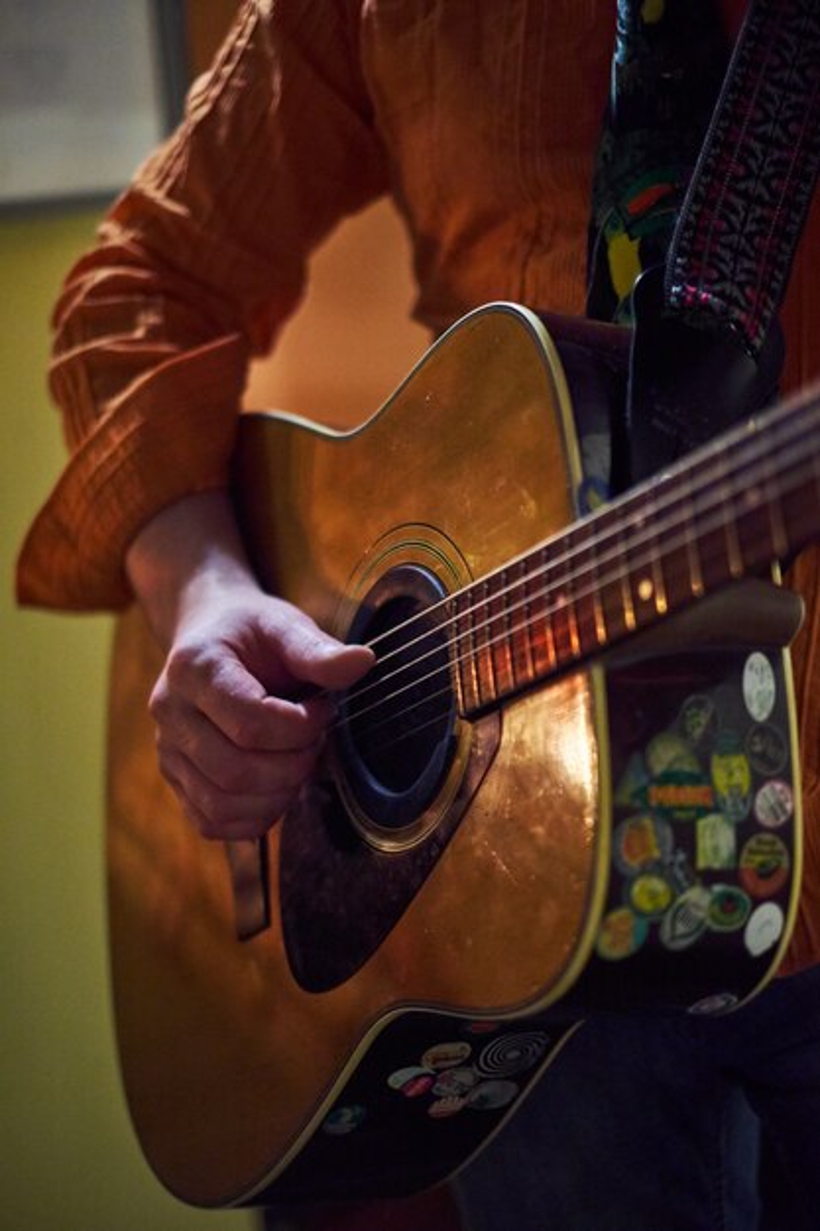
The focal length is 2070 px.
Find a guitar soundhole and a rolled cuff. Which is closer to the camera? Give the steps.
Guitar soundhole: at (400, 703), depth ≈ 88.6 cm
Rolled cuff: at (134, 476), depth ≈ 107.1 cm
Compare the depths: 88.6 < 107.1
Closer to the camera: guitar soundhole
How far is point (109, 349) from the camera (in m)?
1.094
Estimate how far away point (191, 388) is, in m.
1.075
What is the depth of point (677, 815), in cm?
77.2
